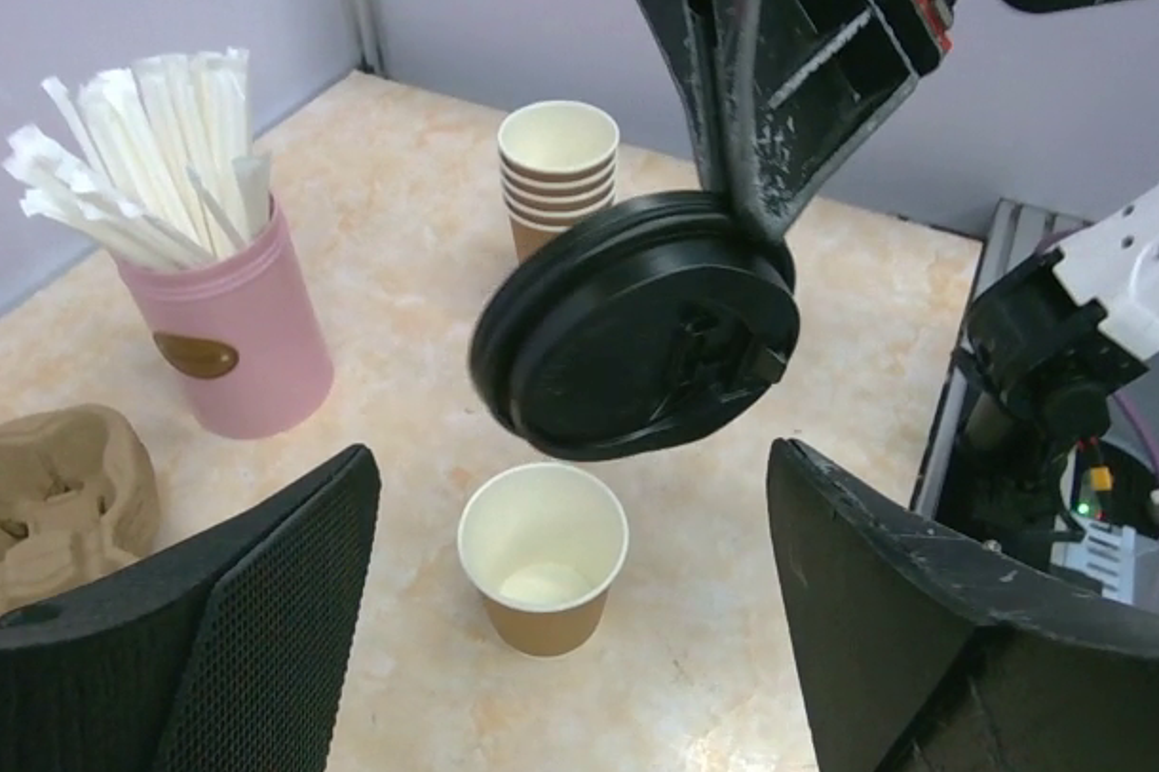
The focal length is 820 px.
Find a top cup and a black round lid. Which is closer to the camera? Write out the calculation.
Top cup: pixel (561, 134), depth ≈ 60.2 cm
Black round lid: pixel (633, 343), depth ≈ 19.7 cm
Depths: 19.7 < 60.2
Answer: black round lid
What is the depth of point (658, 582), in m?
0.507
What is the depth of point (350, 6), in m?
0.964
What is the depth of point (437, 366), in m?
0.633
